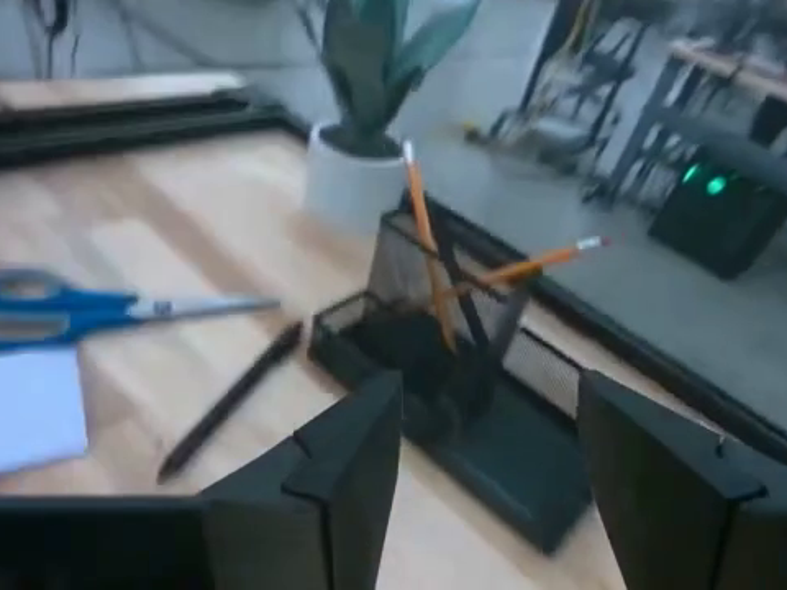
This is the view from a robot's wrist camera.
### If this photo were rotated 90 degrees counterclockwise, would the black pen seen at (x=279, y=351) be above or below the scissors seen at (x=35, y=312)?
Above.

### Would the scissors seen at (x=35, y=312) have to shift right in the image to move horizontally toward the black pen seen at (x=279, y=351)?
Yes.

